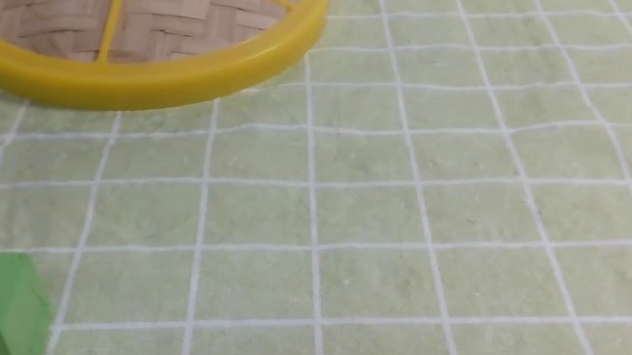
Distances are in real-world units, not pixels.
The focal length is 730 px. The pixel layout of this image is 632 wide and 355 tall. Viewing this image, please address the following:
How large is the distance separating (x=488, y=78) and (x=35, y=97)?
0.24 meters

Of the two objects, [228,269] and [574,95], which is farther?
[574,95]

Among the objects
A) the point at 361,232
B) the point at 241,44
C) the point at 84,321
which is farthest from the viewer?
the point at 241,44

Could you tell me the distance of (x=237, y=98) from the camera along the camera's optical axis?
383mm

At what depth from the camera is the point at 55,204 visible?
317 millimetres

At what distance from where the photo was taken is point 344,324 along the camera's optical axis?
0.27m

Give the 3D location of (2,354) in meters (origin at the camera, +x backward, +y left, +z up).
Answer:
(-0.227, 0.100, -0.056)

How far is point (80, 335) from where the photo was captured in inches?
10.34

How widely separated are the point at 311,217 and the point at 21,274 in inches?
4.82

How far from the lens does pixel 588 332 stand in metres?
0.27

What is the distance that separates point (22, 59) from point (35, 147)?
0.06 meters

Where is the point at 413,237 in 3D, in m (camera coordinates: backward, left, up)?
(-0.304, -0.041, -0.025)

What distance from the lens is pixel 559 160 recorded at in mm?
346

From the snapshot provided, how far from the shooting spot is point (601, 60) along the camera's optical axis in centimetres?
41.5

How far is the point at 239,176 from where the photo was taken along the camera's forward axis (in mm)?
334

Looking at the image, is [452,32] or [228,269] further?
[452,32]

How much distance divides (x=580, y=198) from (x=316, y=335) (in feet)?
0.46

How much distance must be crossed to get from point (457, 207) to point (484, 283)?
0.04 metres

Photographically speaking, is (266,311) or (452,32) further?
(452,32)

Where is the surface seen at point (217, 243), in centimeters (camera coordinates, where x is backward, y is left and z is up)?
(-30.0, 4.1, -2.7)

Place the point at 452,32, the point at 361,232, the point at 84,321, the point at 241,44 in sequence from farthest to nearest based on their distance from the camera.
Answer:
the point at 452,32 → the point at 241,44 → the point at 361,232 → the point at 84,321

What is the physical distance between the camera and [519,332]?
0.875 feet

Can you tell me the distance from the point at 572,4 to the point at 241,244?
0.28 metres
